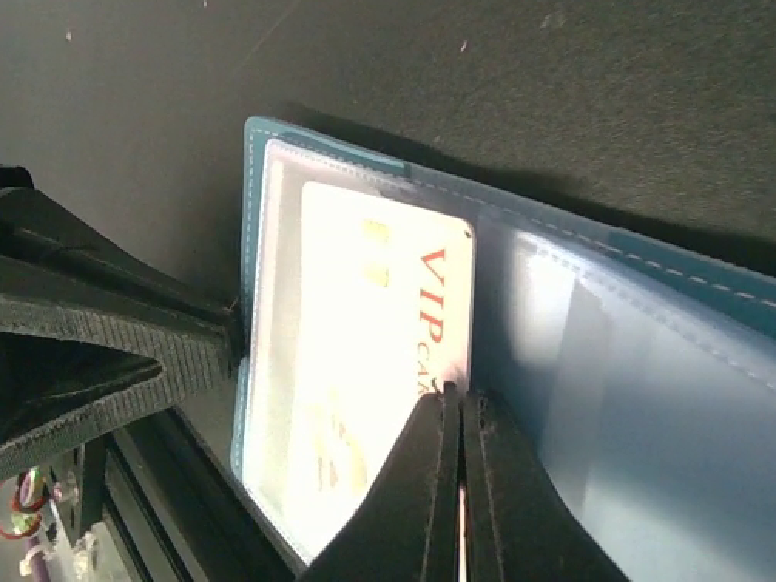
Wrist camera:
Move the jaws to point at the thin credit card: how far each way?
Translate 1.4 cm left and 1.4 cm up.
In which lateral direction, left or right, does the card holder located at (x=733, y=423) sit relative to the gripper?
Right, that's it.
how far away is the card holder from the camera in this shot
Estimated at 7.5 cm.
